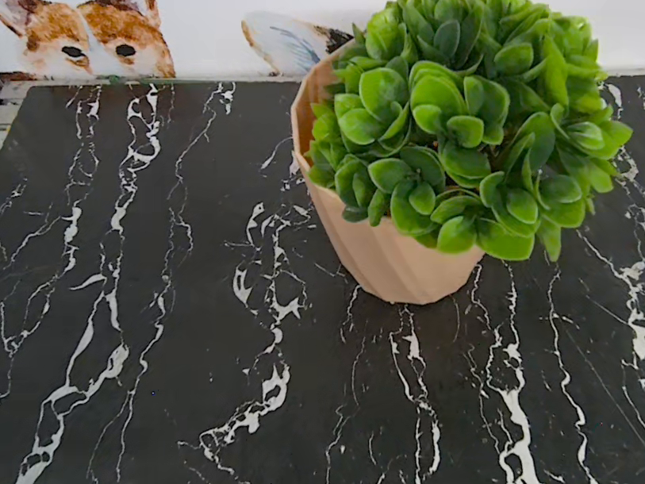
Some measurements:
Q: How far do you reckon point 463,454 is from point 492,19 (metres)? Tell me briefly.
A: Close to 0.226 m.
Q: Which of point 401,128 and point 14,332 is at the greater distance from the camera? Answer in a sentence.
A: I think point 14,332.
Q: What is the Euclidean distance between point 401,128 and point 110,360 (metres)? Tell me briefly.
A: 0.248 m
